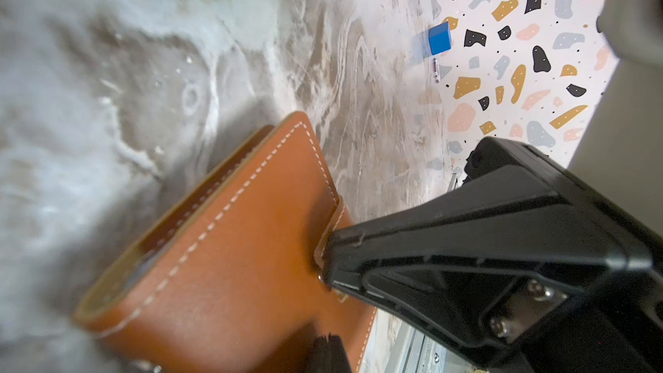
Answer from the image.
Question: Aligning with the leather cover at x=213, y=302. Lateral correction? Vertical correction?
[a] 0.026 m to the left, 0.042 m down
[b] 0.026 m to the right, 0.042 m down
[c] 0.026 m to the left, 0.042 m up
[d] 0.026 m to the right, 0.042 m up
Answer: c

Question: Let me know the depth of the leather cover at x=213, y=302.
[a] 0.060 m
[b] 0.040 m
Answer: a

